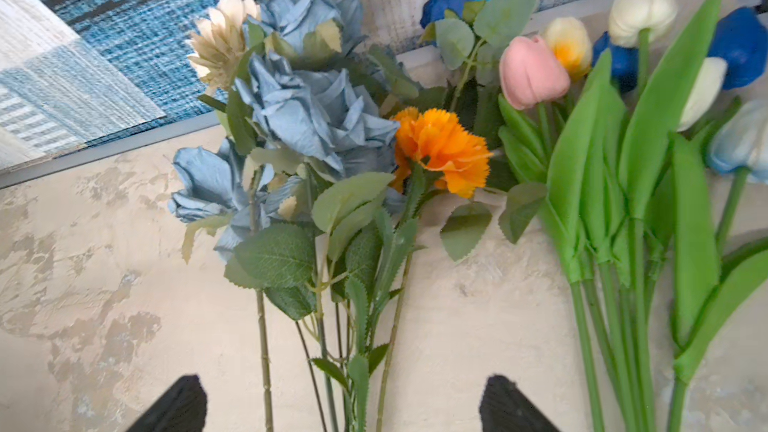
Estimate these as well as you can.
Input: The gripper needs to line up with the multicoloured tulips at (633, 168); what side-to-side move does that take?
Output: right: 16.3 centimetres
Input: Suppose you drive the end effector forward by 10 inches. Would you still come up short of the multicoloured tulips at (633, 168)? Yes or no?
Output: no
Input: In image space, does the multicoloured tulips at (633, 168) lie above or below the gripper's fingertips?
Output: above
